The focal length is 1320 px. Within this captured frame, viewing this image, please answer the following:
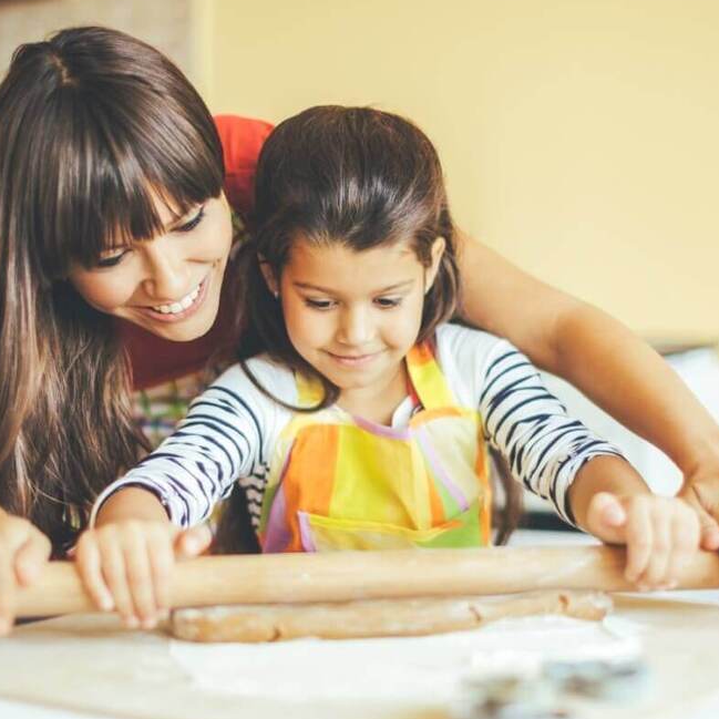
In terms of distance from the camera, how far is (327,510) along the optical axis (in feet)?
4.13

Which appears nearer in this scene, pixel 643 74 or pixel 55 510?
pixel 55 510

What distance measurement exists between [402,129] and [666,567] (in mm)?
540

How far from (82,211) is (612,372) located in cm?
49

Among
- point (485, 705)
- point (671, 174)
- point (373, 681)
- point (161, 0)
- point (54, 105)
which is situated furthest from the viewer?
point (161, 0)

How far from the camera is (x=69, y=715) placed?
2.53 ft

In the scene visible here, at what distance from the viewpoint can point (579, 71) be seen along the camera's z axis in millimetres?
2390

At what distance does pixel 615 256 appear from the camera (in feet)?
7.78

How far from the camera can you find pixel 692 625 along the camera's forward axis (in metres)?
0.95

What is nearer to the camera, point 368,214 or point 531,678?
point 531,678

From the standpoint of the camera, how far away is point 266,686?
0.80 metres

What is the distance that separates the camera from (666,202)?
2310 mm

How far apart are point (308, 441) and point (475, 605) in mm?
379

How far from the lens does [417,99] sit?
2576mm

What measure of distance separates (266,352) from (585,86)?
1.25 metres

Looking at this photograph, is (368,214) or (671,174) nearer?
(368,214)

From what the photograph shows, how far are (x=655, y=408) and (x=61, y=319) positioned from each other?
1.87ft

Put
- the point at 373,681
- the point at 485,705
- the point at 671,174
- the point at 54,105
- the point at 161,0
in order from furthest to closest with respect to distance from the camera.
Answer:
the point at 161,0 > the point at 671,174 > the point at 54,105 > the point at 373,681 > the point at 485,705

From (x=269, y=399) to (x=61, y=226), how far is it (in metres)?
0.26

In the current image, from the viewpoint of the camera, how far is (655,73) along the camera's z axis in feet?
7.58

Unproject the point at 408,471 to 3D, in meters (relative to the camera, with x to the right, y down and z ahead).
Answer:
(0.05, 0.11, 1.27)

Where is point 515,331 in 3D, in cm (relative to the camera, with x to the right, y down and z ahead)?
(16, -3, 134)

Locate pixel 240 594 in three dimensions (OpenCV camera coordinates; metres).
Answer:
(-0.08, 0.16, 0.91)
